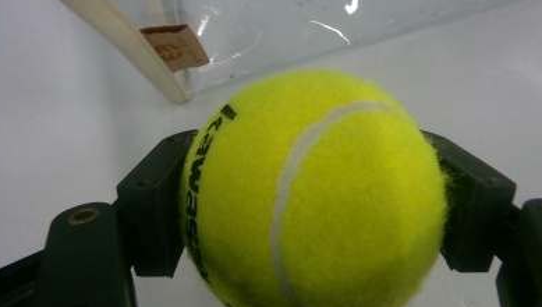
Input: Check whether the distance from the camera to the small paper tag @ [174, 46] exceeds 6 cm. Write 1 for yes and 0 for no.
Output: 1
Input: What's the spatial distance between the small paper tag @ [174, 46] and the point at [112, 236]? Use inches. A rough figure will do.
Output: roughly 3 in
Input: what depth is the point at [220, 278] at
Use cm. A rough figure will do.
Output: roughly 7 cm
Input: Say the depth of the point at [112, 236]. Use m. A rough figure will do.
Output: roughly 0.06 m
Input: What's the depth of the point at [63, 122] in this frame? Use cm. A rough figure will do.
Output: roughly 18 cm
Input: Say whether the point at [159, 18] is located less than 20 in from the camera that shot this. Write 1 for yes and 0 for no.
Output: 1
